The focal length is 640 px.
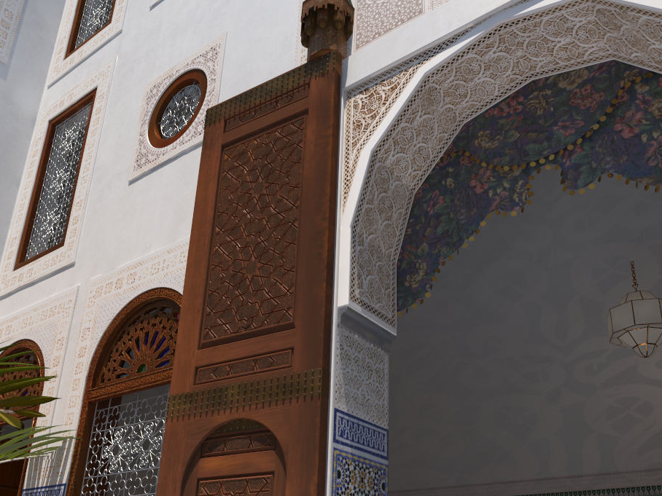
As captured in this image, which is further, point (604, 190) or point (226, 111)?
point (604, 190)

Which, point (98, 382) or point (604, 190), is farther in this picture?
point (604, 190)

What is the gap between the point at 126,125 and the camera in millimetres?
3208

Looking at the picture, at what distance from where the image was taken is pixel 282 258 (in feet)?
6.47

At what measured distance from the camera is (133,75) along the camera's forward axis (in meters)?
3.39

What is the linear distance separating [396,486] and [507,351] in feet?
3.78

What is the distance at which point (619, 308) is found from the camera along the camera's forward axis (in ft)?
8.82

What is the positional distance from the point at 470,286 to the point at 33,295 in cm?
270

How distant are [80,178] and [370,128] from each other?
181 cm

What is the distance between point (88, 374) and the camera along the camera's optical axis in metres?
2.53

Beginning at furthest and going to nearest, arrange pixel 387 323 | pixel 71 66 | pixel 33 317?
pixel 71 66 → pixel 33 317 → pixel 387 323

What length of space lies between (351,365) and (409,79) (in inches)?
35.5

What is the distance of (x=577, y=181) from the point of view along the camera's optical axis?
1873 millimetres

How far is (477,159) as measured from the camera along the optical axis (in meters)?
2.12

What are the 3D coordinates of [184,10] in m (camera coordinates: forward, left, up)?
(3.30, 0.69, 1.11)

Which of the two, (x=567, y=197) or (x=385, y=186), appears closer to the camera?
(x=385, y=186)

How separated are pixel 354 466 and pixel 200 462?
46 centimetres

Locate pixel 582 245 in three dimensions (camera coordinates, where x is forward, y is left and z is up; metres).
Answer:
(4.00, -1.57, 0.01)

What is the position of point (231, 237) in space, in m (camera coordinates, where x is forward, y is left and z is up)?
(2.15, 0.33, 0.03)

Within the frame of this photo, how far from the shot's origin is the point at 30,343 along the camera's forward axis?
9.61 ft

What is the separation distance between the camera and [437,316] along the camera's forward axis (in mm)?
4433

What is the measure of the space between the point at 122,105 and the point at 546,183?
8.81 feet

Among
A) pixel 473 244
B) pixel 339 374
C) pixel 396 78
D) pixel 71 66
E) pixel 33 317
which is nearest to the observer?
pixel 339 374
